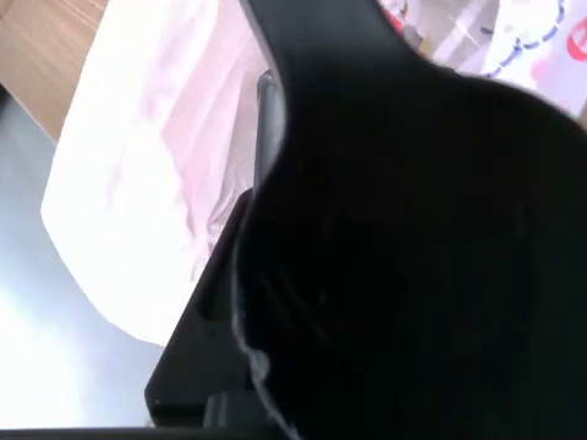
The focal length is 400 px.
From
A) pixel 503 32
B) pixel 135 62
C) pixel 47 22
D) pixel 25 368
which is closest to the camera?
pixel 503 32

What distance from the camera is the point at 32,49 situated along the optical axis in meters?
0.422

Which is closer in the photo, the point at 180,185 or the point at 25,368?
the point at 180,185

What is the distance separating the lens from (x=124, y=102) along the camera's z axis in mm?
223

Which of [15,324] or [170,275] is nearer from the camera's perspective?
[170,275]

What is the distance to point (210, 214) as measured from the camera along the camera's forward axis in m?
0.271

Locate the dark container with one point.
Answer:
[442,245]

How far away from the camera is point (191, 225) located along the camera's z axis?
27.0cm

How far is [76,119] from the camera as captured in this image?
0.677 ft

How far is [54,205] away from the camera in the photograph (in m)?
0.208

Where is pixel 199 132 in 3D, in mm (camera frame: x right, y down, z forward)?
(-64, -61, 276)

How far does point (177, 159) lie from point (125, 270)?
0.080m

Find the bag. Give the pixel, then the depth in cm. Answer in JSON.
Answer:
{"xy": [149, 159], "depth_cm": 24.2}

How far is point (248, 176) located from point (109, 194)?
0.094 metres

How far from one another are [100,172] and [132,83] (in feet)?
0.175

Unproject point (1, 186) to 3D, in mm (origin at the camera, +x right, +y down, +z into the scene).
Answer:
(-1143, -132, 1559)

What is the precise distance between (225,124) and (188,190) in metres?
0.055

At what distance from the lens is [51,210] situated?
208 mm

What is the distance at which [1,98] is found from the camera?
64.11 inches
